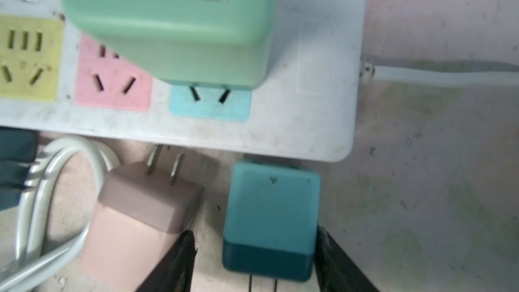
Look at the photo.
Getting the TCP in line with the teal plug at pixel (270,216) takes 0.9 cm to the right and 1.8 cm up.
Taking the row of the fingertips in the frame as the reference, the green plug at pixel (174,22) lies above it.
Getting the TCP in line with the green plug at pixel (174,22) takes 1.3 cm to the left and 8.8 cm up.
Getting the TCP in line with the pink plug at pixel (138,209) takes 4.9 cm to the left and 1.8 cm up.
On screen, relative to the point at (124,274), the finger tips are higher.
